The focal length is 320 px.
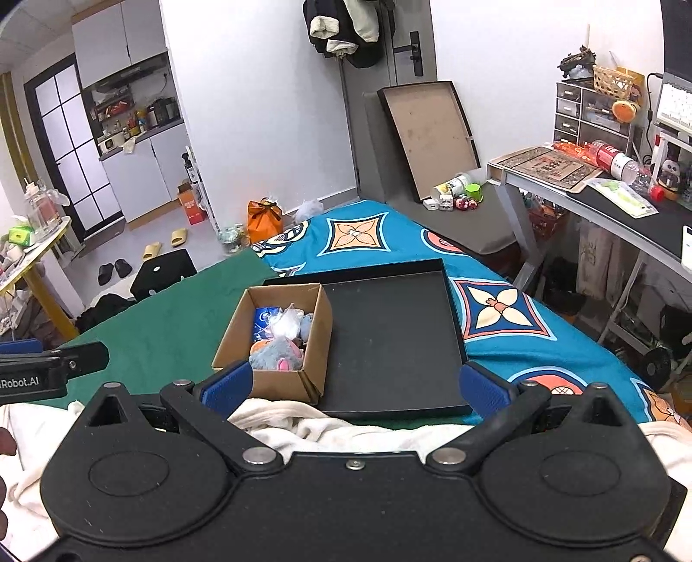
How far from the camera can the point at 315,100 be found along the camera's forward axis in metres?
1.512

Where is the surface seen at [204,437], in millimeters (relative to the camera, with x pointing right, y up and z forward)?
(-33, -34, 60)

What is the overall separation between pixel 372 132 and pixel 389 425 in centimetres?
80.8

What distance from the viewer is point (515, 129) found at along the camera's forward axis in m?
0.846

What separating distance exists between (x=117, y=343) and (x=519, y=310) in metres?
0.885

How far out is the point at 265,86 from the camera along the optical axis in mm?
1347

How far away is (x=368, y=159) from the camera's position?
1.720 m

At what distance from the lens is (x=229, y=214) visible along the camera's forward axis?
168.0 cm

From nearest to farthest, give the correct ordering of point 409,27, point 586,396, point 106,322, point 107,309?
1. point 586,396
2. point 106,322
3. point 409,27
4. point 107,309

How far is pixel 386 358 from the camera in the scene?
1.657ft

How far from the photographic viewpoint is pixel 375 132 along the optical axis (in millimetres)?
894

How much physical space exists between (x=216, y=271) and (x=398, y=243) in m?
0.465

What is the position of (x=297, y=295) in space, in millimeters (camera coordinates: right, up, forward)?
(-99, -17, 547)

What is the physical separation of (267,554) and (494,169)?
2.063 feet

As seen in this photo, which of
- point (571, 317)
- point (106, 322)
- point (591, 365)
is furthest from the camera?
point (571, 317)

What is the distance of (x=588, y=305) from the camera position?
0.740 meters

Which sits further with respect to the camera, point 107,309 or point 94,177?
point 94,177

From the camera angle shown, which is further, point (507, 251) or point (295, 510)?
point (507, 251)

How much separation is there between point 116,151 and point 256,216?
1568 mm

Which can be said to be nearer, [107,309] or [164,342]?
[164,342]

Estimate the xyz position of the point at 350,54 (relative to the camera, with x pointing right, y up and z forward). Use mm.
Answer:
(-20, 999, 1135)

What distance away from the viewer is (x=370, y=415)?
0.405m

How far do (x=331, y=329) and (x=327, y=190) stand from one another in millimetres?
1455
